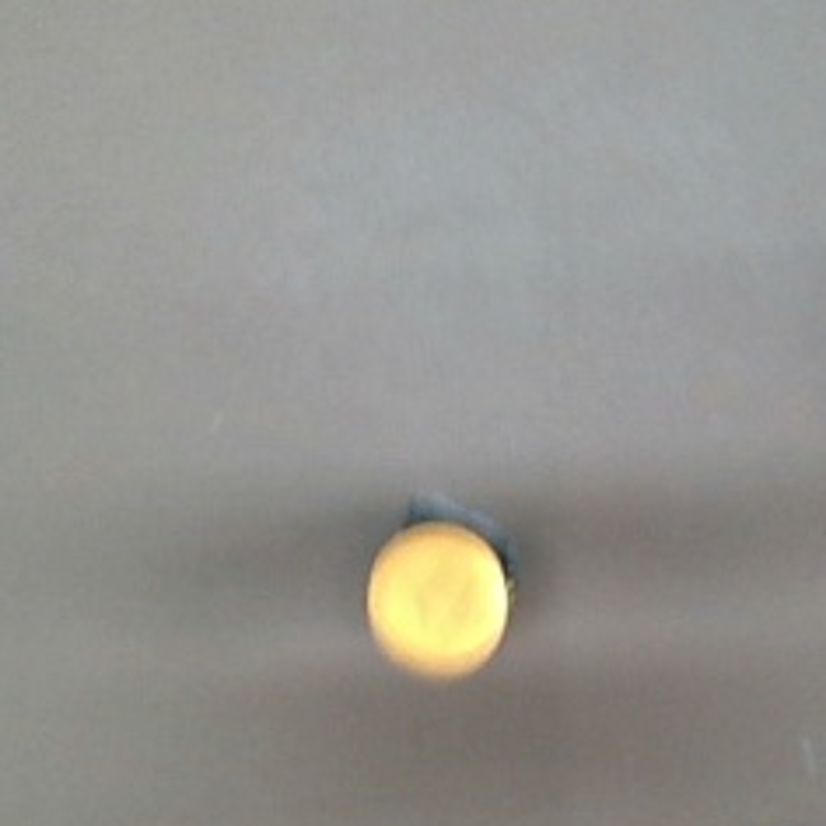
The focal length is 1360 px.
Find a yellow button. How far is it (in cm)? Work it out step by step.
Pixel: (439, 596)
Opposite edges: (439, 523), (439, 677)
Apparent span = 677 − 523 = 154 px
Physical span ≈ 4.3 cm
Depth = focal length × physical span / apparent span = 1360 × 4.3 / 154 = 38.0 cm
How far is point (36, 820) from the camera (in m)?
0.475
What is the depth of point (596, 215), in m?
0.461
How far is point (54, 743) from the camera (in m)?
0.474
